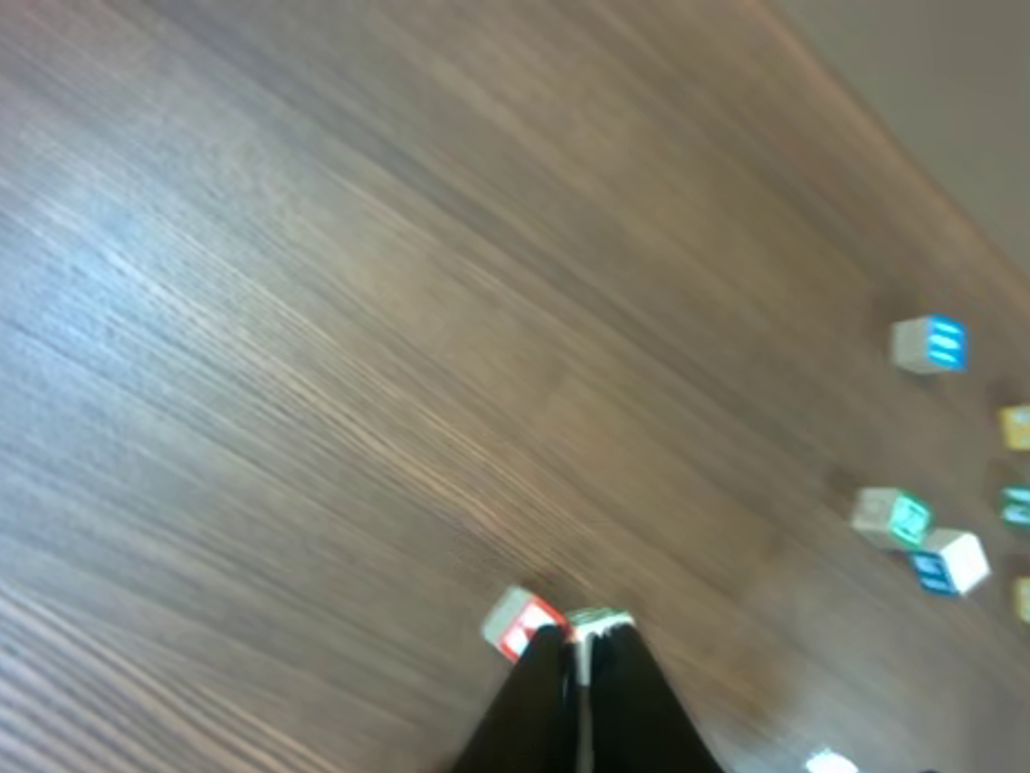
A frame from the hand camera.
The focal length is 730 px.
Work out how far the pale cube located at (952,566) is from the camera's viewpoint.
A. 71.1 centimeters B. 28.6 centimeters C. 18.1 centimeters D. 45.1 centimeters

D.

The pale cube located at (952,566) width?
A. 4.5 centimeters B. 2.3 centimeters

A.

